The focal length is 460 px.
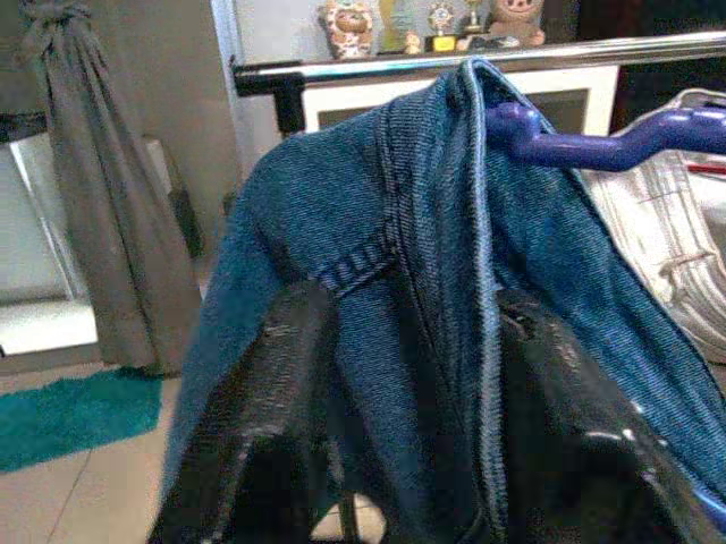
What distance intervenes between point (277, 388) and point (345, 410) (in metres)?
0.06

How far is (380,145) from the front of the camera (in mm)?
114

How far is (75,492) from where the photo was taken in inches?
37.80

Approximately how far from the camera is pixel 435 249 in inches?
3.81

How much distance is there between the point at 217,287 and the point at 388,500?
0.07 meters

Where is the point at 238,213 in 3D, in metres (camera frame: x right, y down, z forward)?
(-0.038, -0.017, 0.137)

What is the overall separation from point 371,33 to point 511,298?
1172 millimetres

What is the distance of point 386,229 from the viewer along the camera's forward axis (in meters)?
0.11

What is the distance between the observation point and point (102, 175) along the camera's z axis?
1.01 meters

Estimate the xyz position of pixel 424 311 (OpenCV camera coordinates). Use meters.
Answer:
(0.012, 0.009, 0.102)

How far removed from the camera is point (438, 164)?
4.04 inches

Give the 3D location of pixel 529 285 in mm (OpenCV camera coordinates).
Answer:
(40, 3, 115)

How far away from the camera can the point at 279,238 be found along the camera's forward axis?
0.13 metres

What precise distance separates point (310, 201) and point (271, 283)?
0.087ft

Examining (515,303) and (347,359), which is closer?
(515,303)

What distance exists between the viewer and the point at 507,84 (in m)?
0.11

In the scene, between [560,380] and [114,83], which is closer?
[560,380]

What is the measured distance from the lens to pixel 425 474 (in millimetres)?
110

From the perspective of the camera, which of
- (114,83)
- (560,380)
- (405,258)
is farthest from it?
(114,83)

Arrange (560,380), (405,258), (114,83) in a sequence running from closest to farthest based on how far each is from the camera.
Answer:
(560,380), (405,258), (114,83)

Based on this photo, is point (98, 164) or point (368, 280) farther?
point (98, 164)

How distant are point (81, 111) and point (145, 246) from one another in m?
0.31
